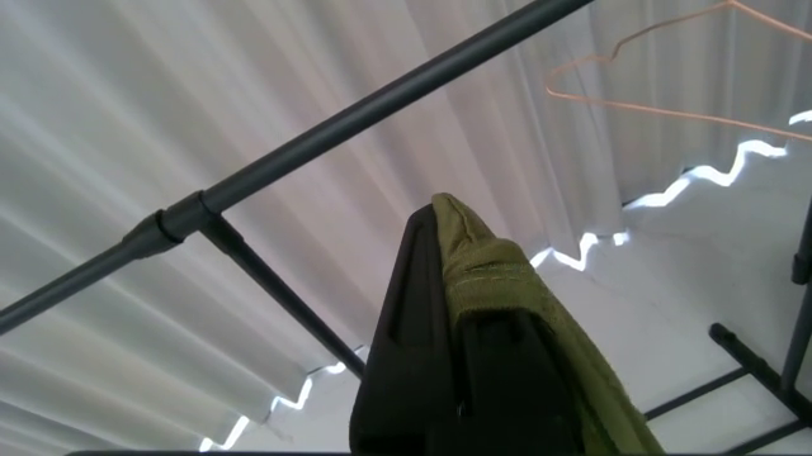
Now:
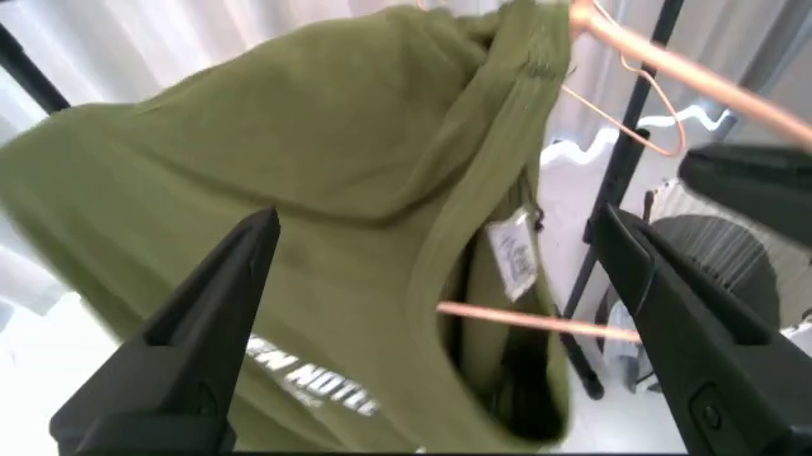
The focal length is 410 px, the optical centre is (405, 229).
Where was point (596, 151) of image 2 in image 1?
[739, 166]
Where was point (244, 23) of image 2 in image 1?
[359, 146]
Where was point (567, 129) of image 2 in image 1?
[696, 155]
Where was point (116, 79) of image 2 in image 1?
[262, 222]
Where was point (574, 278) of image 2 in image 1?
[772, 322]
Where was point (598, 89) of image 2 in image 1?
[724, 104]
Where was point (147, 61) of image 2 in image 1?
[284, 200]
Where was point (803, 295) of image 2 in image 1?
out of view
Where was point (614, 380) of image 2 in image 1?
out of view
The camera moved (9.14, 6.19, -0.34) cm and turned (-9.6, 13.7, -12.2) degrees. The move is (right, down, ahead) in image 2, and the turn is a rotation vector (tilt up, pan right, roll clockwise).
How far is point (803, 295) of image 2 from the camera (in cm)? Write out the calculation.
In image 1: out of view, so can't triangulate
Depth ≈ 79.2 cm
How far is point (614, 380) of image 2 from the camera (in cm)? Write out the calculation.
In image 1: out of view, so can't triangulate
Depth ≈ 111.0 cm
